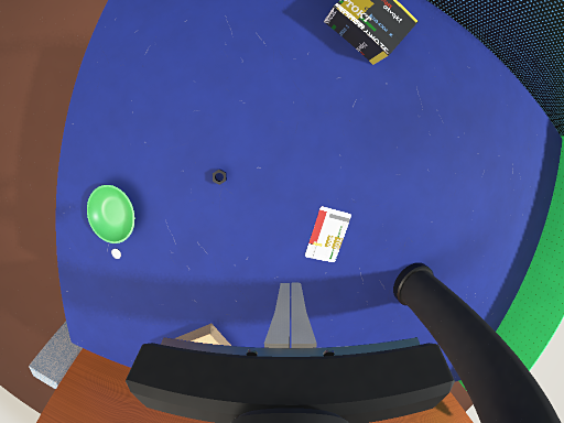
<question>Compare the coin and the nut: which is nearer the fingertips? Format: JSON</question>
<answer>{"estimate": "nut"}</answer>
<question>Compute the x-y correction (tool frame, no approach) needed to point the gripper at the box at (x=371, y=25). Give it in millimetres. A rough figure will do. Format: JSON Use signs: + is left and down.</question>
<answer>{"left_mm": -114, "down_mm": -229}</answer>
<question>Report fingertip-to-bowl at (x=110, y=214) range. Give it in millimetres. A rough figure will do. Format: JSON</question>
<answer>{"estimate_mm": 341}</answer>
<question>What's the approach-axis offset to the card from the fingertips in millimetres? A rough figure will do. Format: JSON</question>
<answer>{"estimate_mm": 223}</answer>
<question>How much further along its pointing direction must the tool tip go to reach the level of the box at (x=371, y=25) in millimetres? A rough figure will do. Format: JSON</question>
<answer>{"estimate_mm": 238}</answer>
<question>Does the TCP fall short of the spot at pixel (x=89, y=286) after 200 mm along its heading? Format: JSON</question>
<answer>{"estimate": false}</answer>
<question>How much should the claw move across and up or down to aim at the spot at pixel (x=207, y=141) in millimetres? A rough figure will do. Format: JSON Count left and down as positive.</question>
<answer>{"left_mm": 118, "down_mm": -54}</answer>
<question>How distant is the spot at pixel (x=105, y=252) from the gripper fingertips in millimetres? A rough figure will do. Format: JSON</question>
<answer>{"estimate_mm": 375}</answer>
